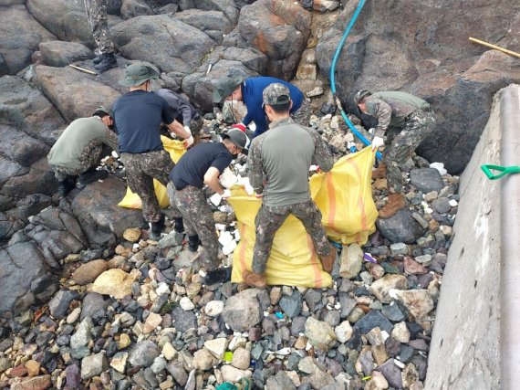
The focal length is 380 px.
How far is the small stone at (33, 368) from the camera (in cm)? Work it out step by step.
Edge pixels: (32, 359), (32, 376)
True span ≈ 17.7 cm
Span in pixels = 376 − 359 = 17 px
Distance = focal length × true span / span in pixels = 380 × 17.7 / 17 = 395.6 cm
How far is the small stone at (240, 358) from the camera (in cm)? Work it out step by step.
Edge pixels: (240, 347), (240, 369)
True span ≈ 21.6 cm
Span in pixels = 369 − 347 = 22 px
Distance = focal length × true span / span in pixels = 380 × 21.6 / 22 = 373.1 cm
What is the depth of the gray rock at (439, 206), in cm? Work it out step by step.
Edge pixels: (431, 205), (450, 205)
True span ≈ 24.7 cm
Span in pixels = 450 − 431 = 19 px
Distance = focal length × true span / span in pixels = 380 × 24.7 / 19 = 494.0 cm
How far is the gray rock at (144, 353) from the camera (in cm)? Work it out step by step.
Edge pixels: (128, 353), (159, 353)
True span ≈ 31.4 cm
Span in pixels = 159 − 128 = 31 px
Distance = focal length × true span / span in pixels = 380 × 31.4 / 31 = 384.9 cm
